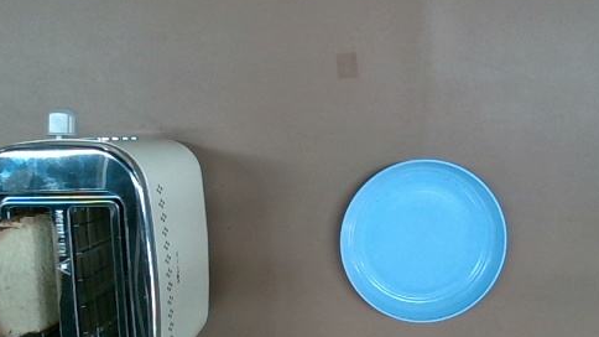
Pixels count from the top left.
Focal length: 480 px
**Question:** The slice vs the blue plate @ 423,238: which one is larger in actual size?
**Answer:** blue plate

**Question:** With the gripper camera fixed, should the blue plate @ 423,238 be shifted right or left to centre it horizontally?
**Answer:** left

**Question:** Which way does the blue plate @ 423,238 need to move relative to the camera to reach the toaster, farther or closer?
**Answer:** closer

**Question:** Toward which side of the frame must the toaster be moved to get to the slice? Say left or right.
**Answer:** left

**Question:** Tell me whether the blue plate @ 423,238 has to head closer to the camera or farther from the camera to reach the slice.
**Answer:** closer

